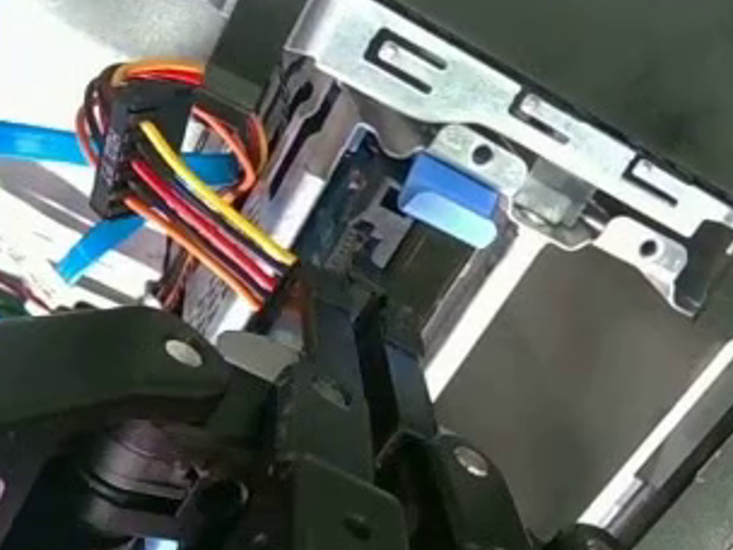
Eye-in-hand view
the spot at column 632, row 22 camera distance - 14.5 cm
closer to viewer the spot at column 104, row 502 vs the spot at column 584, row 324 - the spot at column 104, row 502
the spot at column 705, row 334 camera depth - 18.9 cm
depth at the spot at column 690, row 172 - 15.6 cm
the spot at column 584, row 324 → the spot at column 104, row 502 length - 17.8 cm
